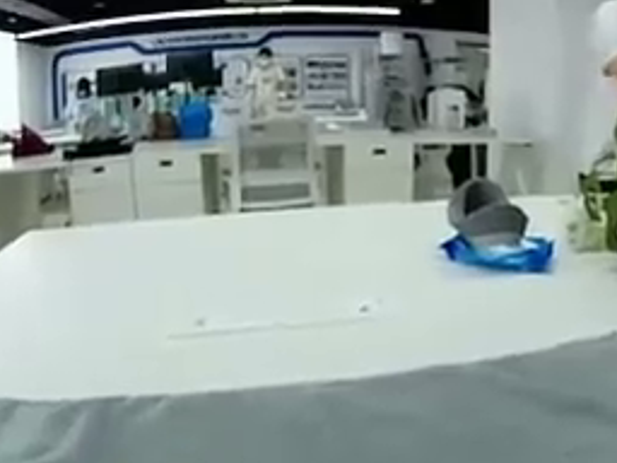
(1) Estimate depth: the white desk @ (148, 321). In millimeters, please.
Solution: about 621 mm
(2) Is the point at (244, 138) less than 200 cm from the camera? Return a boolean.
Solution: false
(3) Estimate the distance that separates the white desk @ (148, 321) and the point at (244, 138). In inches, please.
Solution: about 92.1 in
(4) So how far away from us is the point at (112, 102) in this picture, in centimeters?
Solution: about 573.3 cm
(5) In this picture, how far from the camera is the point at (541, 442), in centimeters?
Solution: about 34.4 cm
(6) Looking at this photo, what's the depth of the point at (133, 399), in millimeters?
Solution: about 449 mm
